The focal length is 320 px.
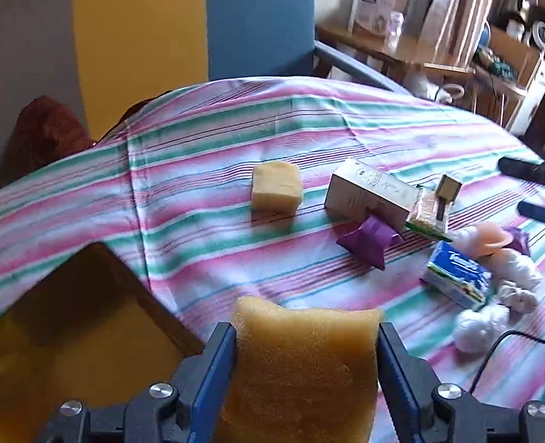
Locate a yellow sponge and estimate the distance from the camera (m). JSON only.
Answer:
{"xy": [306, 375], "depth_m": 0.099}

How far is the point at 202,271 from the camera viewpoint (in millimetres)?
298

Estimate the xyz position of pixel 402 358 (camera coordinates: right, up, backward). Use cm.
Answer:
(3.8, -4.0, -8.2)

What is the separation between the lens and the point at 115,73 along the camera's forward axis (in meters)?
0.745

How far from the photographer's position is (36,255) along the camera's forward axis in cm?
29.8

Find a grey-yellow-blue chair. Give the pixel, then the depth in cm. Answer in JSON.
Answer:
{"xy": [146, 33], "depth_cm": 72.3}

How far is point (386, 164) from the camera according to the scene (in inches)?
18.36

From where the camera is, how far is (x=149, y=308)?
24.5cm

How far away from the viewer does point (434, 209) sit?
0.364m

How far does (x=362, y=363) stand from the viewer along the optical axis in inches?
3.79

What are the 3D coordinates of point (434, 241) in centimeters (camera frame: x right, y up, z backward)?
(20.1, -2.3, -35.8)

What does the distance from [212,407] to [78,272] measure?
0.765 ft

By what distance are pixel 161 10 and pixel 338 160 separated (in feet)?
2.280

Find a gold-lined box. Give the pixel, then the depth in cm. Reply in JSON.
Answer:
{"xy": [53, 365], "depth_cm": 21.5}

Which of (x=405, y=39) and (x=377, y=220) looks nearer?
(x=377, y=220)

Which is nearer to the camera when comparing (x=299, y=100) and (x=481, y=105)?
(x=299, y=100)

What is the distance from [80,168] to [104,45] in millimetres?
533

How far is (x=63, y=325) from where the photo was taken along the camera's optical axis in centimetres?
24.4

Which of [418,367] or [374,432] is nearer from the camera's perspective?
[418,367]

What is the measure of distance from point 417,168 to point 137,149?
0.427m
